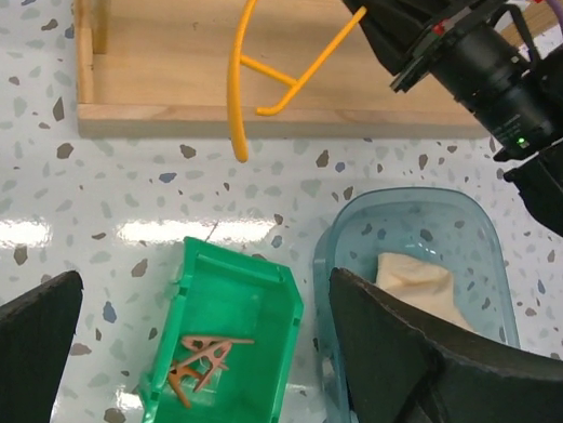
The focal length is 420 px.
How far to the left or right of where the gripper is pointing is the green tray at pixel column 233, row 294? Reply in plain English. It's 0.014 m to the right.
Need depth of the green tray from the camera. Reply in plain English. It's 0.461 m away.
